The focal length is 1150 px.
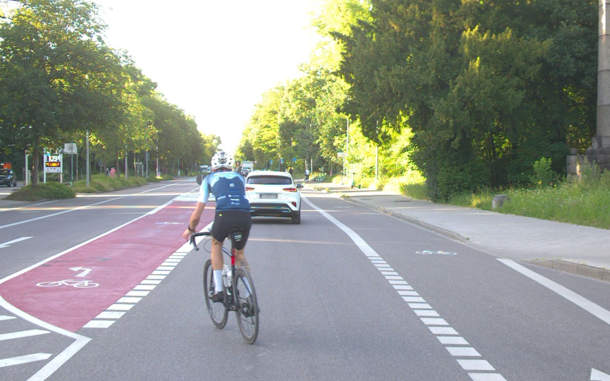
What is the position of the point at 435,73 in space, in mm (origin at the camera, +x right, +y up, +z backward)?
(5063, 4481, -44345)

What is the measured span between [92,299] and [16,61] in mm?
48310

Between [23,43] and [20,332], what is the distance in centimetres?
4998

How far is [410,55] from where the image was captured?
4640 cm

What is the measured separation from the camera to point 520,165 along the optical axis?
159 feet

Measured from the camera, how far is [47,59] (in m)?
60.4

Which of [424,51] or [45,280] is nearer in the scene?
[45,280]

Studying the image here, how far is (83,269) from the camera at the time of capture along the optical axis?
16807 millimetres

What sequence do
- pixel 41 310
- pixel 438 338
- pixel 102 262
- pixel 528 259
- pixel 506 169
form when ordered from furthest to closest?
pixel 506 169 → pixel 528 259 → pixel 102 262 → pixel 41 310 → pixel 438 338

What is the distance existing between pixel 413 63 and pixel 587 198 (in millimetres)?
13943

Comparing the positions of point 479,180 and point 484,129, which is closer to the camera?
point 479,180

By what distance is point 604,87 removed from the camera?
52.6 meters

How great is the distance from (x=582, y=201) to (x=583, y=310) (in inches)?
779

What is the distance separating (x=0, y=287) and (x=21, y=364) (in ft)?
18.1

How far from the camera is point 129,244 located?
22.0 meters

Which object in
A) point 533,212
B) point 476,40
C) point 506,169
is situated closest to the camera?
point 533,212

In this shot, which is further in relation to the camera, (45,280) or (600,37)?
(600,37)

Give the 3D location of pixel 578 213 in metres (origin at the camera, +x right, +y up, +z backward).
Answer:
(7.74, -0.63, -32.46)

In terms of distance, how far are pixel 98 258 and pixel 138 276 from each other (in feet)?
9.37

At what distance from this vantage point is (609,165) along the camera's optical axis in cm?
4384

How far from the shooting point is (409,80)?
44225 millimetres

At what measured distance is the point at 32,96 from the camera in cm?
6164

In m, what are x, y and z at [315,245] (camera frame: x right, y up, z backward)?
(0.21, -1.11, -23.28)
